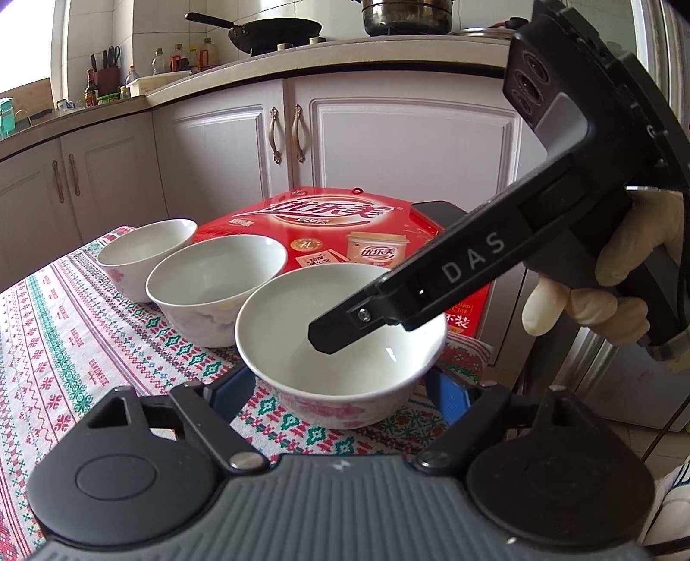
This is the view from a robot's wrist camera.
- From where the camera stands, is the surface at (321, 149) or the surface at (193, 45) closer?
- The surface at (321, 149)
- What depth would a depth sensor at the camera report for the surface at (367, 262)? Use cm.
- 36.8 cm
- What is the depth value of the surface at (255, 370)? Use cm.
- 12.6 cm
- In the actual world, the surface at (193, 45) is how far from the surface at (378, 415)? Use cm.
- 168.4 cm
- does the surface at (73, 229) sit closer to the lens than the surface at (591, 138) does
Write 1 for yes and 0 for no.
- 0
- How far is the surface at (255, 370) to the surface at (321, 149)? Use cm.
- 68.3 cm
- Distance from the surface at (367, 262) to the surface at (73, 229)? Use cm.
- 101.5 cm
